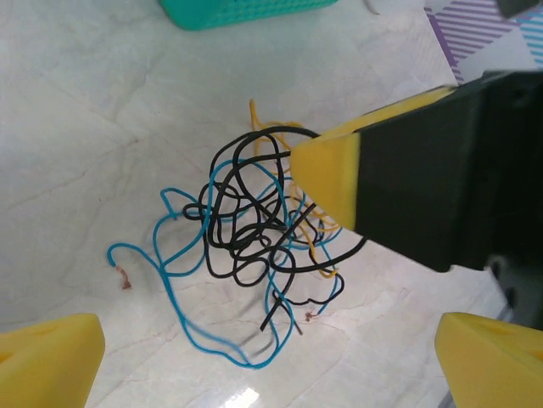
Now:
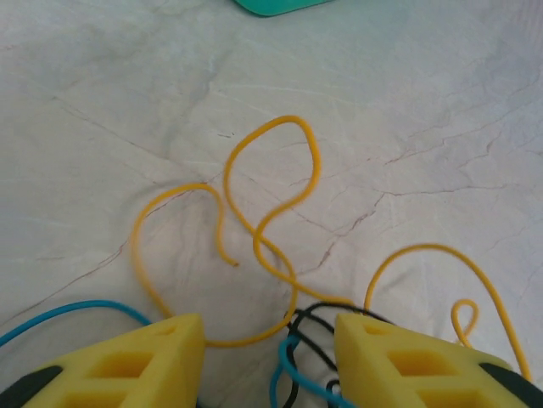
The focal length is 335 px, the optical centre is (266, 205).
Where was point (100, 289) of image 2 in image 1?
[71, 193]
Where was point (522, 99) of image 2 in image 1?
[371, 111]
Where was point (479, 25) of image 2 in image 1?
[355, 51]
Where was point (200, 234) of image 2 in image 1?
[132, 170]
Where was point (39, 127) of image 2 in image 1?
[33, 93]
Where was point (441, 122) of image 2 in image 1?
[306, 120]
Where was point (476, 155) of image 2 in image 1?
hidden
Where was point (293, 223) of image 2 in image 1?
[191, 171]
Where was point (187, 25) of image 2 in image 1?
[133, 32]
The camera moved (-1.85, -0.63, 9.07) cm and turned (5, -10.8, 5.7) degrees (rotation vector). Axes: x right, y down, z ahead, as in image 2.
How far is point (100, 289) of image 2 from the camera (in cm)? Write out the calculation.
Same point in image 1: (71, 193)
Lens distortion: small
With the camera's turn undone = (71, 193) rotated by (-5, 10.8, -5.7) degrees = (149, 237)
Parallax in y = 237 − 289 = -52 px
Pixels from centre = 237 − 205 = 32 px
Depth = (focal length × move down − pixels from centre × move ahead) / parallax = (335 × (-0.63) − 32 × 9.07) / (-52) = (-211.05 − 290.24) / (-52) = -501.29 / (-52) = 9.6 cm
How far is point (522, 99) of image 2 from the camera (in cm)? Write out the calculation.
Same point in image 1: (371, 111)
Lens distortion: small
With the camera's turn undone = (371, 111) rotated by (-5, 10.8, -5.7) degrees = (433, 122)
Parallax in x = 433 − 522 = -89 px
Pixels from centre = 433 − 266 = 167 px
Depth = (focal length × move right − pixels from centre × move ahead) / parallax = (335 × (-1.85) − 167 × 9.07) / (-89) = (-619.75 − 1514.69) / (-89) = -2134.44 / (-89) = 24.0 cm
